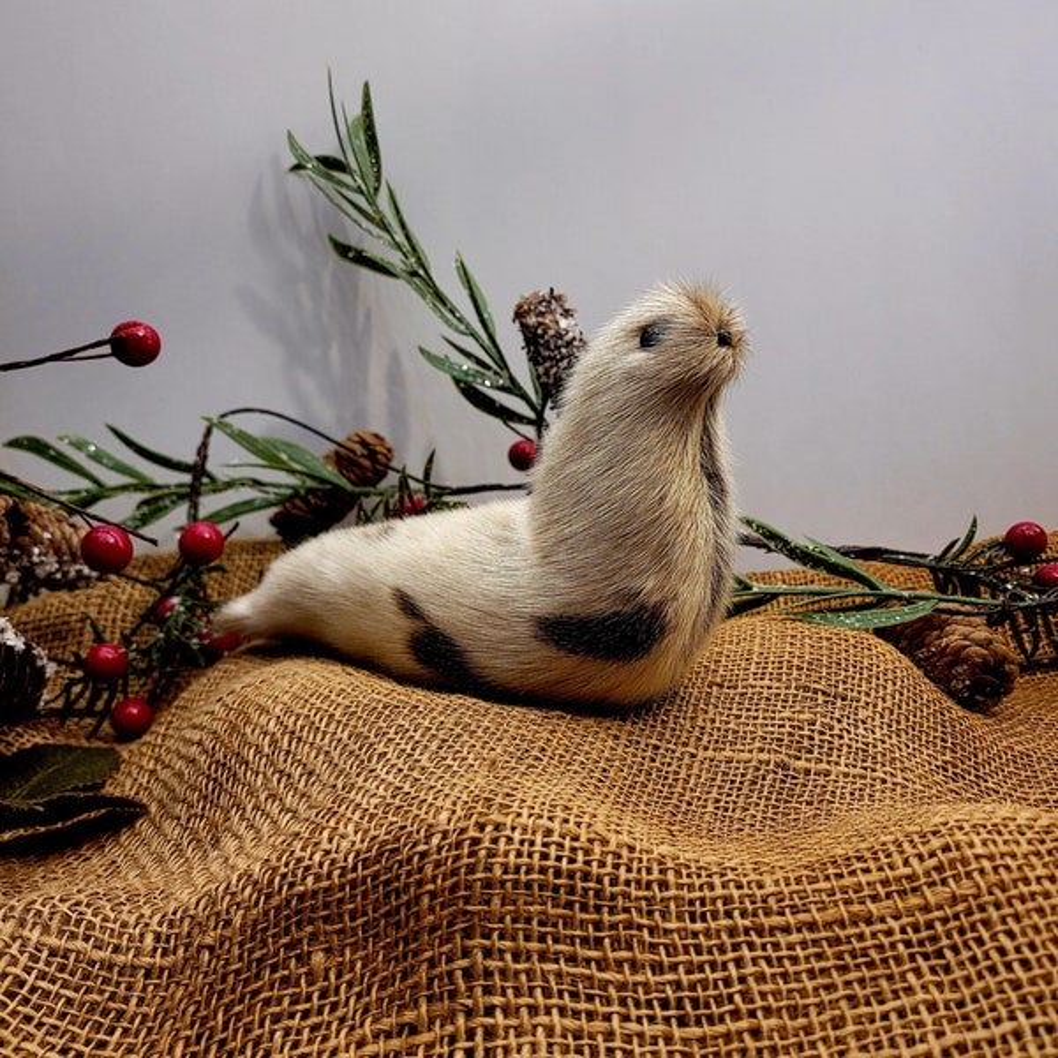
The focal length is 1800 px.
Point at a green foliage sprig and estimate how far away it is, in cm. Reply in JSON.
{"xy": [415, 267], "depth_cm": 47.9}
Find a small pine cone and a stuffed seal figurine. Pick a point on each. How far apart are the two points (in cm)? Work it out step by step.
Small pine cone: at (958, 656), depth: about 41.7 cm
Stuffed seal figurine: at (551, 543), depth: about 38.2 cm
Gap across the image: about 9.9 cm
Depth gap = 41.7 - 38.2 = 3.5 cm
Straight-line distance = sqrt(gap across the image^2 + depth gap^2) = sqrt(9.9^2 + 3.5^2) = 10.5 cm
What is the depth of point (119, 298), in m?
0.51
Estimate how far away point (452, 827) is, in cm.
33.4
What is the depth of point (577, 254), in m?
0.49
